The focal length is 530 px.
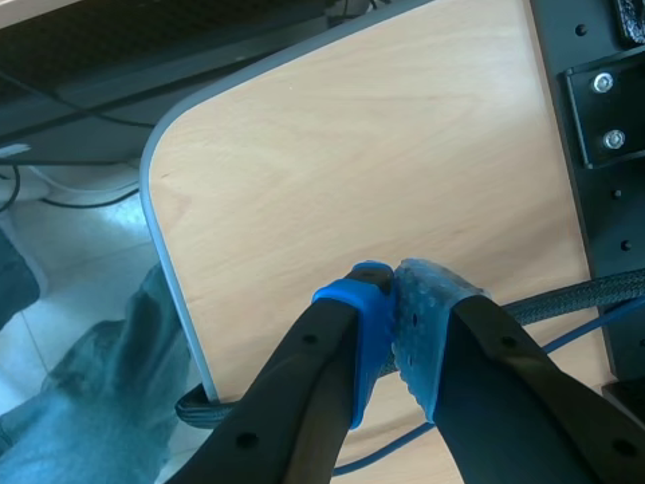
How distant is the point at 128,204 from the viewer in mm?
1091

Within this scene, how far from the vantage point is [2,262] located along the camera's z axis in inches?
38.84

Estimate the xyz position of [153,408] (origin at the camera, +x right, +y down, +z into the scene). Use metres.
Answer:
(-0.203, 0.201, 0.634)

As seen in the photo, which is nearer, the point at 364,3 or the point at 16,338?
the point at 364,3

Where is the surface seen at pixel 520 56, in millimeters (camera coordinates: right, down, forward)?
(109, -102, 289)

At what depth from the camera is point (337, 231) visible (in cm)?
30.8

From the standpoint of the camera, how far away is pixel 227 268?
1.040 ft

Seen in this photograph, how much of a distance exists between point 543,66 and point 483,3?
48mm

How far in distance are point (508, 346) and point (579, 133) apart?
228mm

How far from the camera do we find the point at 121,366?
66.0cm

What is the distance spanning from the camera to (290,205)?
0.309 meters

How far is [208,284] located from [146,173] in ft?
0.244

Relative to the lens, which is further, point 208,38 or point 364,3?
point 364,3

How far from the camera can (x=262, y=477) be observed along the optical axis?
0.201 feet

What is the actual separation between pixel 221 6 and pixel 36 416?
0.505 m

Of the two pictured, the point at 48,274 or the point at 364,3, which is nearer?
the point at 364,3

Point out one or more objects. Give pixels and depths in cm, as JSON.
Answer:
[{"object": "wooden desk", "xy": [356, 161], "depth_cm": 30.3}]

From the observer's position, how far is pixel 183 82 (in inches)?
21.78
